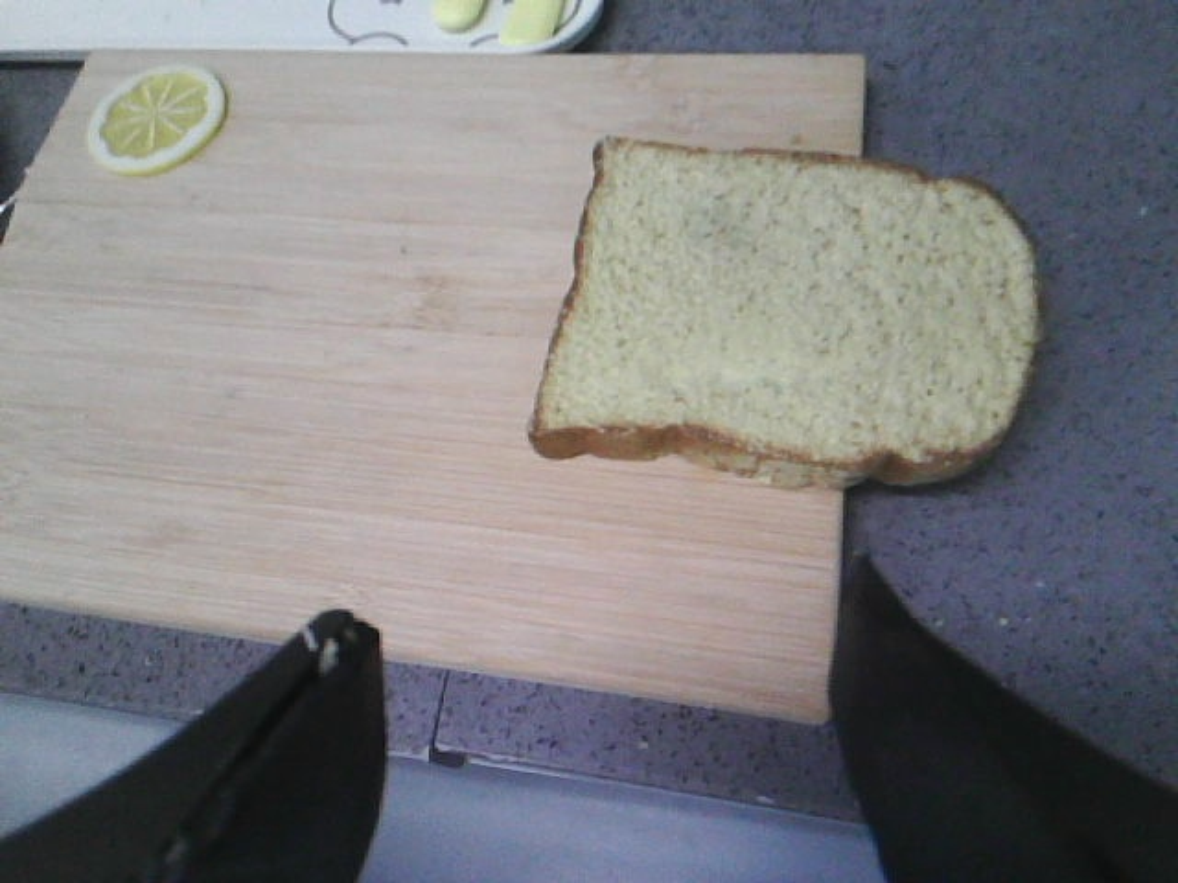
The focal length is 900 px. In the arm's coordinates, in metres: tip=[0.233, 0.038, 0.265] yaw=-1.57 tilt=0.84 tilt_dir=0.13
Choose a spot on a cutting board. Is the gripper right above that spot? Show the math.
Cutting board: pixel (271, 344)
Where the gripper would land: (687, 785)
Offset right in the picture ≈ -0.135 m
Offset up in the picture ≈ 0.145 m
Picture right, in the arm's axes = (cos(yaw), sin(yaw)) = (cos(-1.57), sin(-1.57)) = (0.001, -1.000)
Picture up, in the arm's axes = (-sin(yaw), cos(yaw)) = (1.000, 0.001)
Move = offset right × picture right + offset up × picture up = -0.135 × (0.001, -1.000) + 0.145 × (1.000, 0.001) = (0.145, 0.135) m
New position = tip + move = (0.233, 0.038) + (0.145, 0.135) = (0.378, 0.173) m
Distance to move = √(0.145² + 0.135²) = 0.198 m
Lined up (within 0.02 m)? 0.198 ≥ 0.02, so no
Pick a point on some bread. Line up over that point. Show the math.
Bread: pixel (792, 321)
Where the gripper would land: (687, 785)
Offset right in the picture ≈ 0.041 m
Offset up in the picture ≈ 0.126 m
Picture right, in the arm's axes = (cos(yaw), sin(yaw)) = (cos(-1.57), sin(-1.57)) = (0.001, -1.000)
Picture up, in the arm's axes = (-sin(yaw), cos(yaw)) = (1.000, 0.001)
Move = offset right × picture right + offset up × picture up = 0.041 × (0.001, -1.000) + 0.126 × (1.000, 0.001) = (0.126, -0.041) m
New position = tip + move = (0.233, 0.038) + (0.126, -0.041) = (0.359, -0.003) m
Distance to move = √(0.126² + (-0.041)²) = 0.133 m
Lined up before moving (within 0.02 m)? 0.133 ≥ 0.02, so no
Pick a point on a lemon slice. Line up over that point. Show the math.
Lemon slice: pixel (166, 111)
Where the gripper would land: (687, 785)
Offset right in the picture ≈ -0.193 m
Offset up in the picture ≈ 0.256 m
Picture right, in the arm's axes = (cos(yaw), sin(yaw)) = (cos(-1.57), sin(-1.57)) = (0.001, -1.000)
Picture up, in the arm's axes = (-sin(yaw), cos(yaw)) = (1.000, 0.001)
Move = offset right × picture right + offset up × picture up = -0.193 × (0.001, -1.000) + 0.256 × (1.000, 0.001) = (0.256, 0.193) m
New position = tip + move = (0.233, 0.038) + (0.256, 0.193) = (0.489, 0.231) m
Distance to move = √(0.256² + 0.193²) = 0.321 m
Lined up before moving (within 0.02 m)? 0.321 ≥ 0.02, so no
